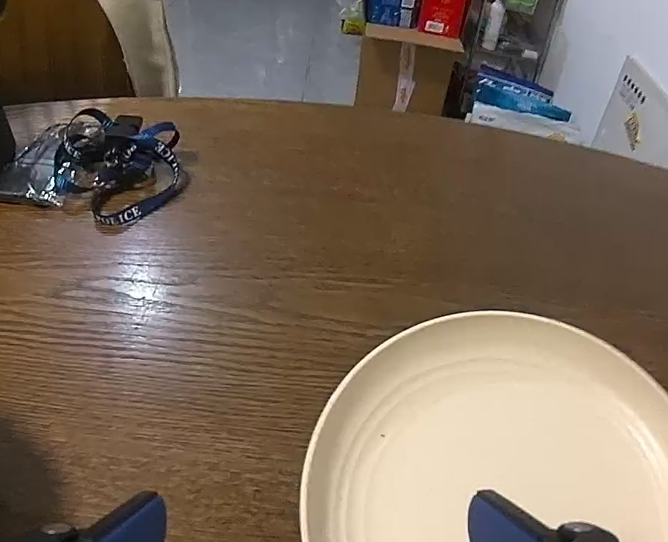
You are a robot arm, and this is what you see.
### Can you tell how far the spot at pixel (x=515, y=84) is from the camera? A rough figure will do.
It's about 6 ft away.

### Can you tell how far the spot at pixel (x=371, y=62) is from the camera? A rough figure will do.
It's about 6 ft away.

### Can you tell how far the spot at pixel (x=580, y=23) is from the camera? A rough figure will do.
It's about 5 ft away.

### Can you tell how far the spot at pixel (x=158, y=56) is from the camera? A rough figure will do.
It's about 2 ft away.

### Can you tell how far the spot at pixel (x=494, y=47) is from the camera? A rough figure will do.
It's about 6 ft away.

